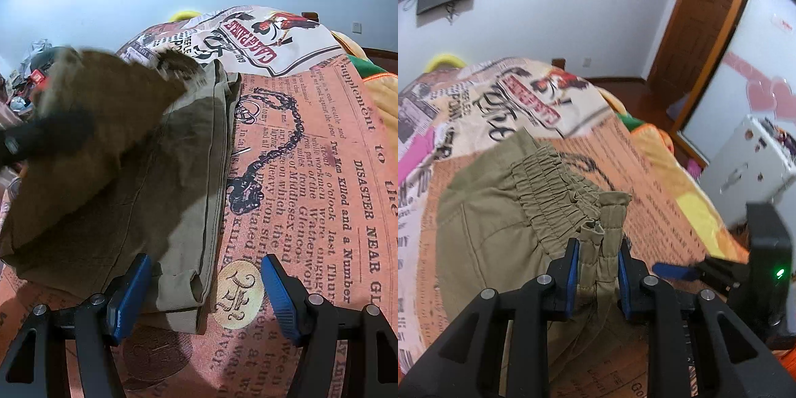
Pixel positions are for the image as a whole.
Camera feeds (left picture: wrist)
extra camera distance the pants at (x=160, y=185) compared to the leg hem at (x=184, y=297) ... 2.0 inches.
3D dist the leg hem at (x=184, y=297) to the spot at pixel (x=165, y=168) ... 3.8 inches.
the spot at pixel (x=156, y=301) depth value ... 3.9 inches.
the spot at pixel (x=301, y=229) distance from viewpoint ... 5.1 inches.
camera depth of the spot at pixel (x=172, y=274) ... 4.4 inches.
